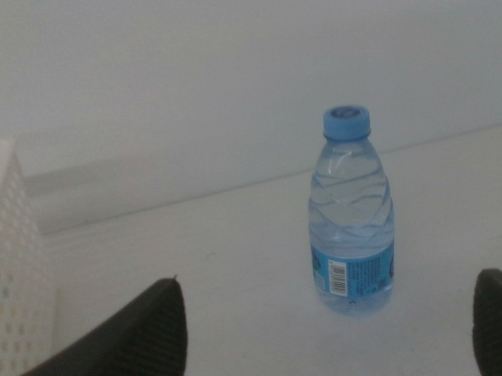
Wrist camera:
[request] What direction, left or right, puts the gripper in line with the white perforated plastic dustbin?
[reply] Left
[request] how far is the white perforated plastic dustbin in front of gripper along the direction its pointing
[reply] Approx. 17.0 centimetres
